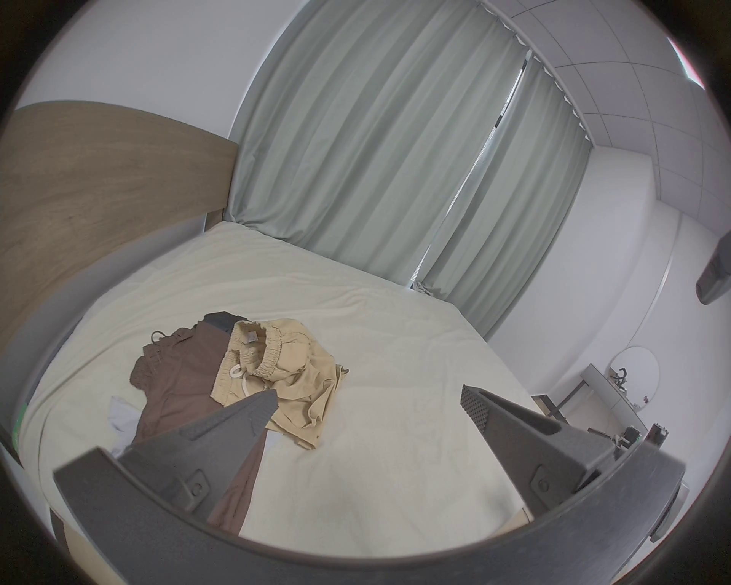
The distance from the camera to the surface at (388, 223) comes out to 132 cm.
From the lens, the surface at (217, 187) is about 83 cm away.
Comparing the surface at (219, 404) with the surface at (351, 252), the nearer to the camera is the surface at (219, 404).
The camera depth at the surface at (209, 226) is 99 cm.
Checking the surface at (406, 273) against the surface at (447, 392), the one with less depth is the surface at (447, 392).
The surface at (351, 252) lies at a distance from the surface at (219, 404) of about 123 cm.
